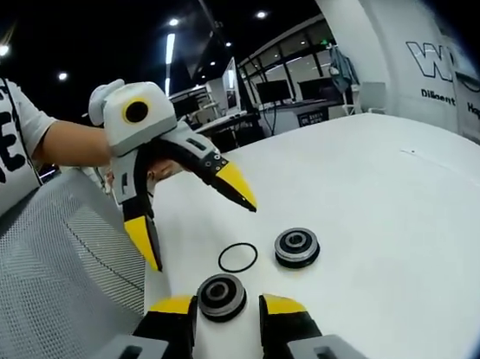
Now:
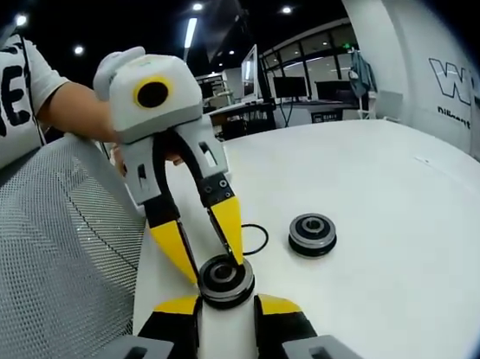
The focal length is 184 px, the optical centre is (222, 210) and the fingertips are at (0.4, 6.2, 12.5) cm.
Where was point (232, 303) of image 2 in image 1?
[228, 317]
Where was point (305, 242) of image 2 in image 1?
[290, 257]
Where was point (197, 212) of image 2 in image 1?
[190, 233]
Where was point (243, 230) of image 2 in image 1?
[233, 249]
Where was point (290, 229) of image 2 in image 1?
[275, 246]
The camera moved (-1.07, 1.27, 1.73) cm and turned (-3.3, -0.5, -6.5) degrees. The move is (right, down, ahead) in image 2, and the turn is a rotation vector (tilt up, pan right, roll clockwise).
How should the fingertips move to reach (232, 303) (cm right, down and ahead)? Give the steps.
In image 1: (228, 317)
Lens distortion: too large to triangulate
Estimated depth ≈ 11.4 cm
Right of the camera ≈ 0.7 cm
Down from the camera ≈ 6.4 cm
Offset = (right, down, depth) - fingertips = (0.7, 6.4, 11.4) - (0.4, 6.2, 12.5) = (0.3, 0.2, -1.1) cm
Would closing now pinch that exact spot? yes
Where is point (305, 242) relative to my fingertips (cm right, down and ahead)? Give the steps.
In image 1: (290, 257)
Lens distortion: too large to triangulate
Estimated depth ≈ 13.4 cm
Right of the camera ≈ 6.6 cm
Down from the camera ≈ 2.6 cm
Offset = (right, down, depth) - fingertips = (6.6, 2.6, 13.4) - (0.4, 6.2, 12.5) = (6.2, -3.6, 0.9) cm
Would closing now pinch that exact spot? no
